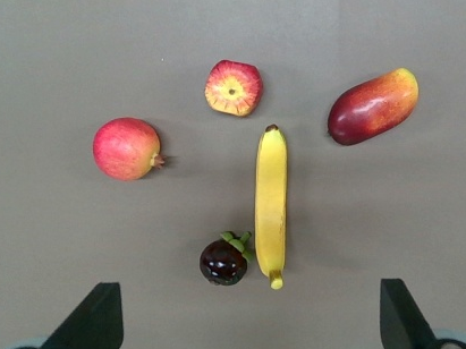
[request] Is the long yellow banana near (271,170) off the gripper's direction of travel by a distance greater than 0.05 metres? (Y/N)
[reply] N
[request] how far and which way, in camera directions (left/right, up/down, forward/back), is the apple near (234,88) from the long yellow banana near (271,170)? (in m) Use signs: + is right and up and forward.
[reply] -0.04, +0.10, -0.04
